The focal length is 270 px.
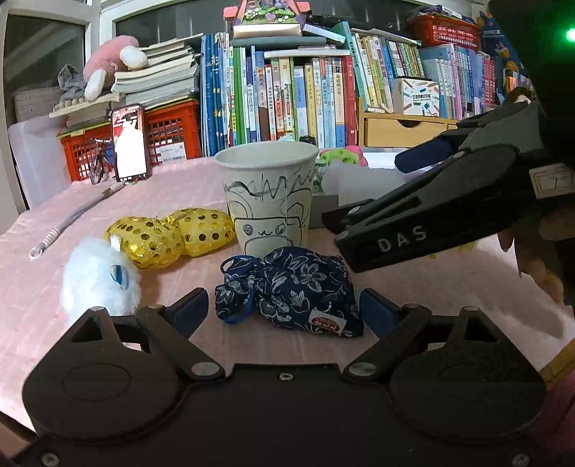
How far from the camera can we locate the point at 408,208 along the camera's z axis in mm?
100

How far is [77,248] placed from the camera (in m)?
0.145

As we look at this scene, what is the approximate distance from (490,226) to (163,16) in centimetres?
99.2

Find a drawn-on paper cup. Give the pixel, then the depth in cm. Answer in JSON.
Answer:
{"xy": [270, 201], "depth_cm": 17.2}

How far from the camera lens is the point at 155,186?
0.429 m

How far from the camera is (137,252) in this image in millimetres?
159

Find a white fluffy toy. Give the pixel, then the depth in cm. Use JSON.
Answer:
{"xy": [97, 277], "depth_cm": 12.9}

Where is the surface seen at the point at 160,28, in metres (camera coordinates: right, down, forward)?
(-0.420, -0.664, 0.640)

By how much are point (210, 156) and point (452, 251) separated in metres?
0.525

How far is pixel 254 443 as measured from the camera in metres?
0.038

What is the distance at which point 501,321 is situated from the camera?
134 millimetres

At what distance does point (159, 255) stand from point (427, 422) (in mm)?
176

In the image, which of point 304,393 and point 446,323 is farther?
point 446,323

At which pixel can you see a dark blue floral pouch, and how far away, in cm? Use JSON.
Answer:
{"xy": [291, 291], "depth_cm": 14.6}

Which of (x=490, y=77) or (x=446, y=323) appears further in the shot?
(x=490, y=77)

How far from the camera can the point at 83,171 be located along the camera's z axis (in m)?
0.527

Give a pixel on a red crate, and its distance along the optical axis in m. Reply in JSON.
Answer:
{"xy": [169, 133], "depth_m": 0.522}

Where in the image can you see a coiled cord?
(72, 219)

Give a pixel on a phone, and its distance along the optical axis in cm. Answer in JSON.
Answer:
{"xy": [129, 144], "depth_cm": 46.4}

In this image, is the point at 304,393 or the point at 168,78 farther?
the point at 168,78

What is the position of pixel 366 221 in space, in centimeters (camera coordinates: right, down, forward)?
(3.4, -0.2, 10.8)

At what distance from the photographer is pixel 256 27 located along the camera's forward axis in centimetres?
49.2

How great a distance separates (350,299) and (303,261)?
0.037m
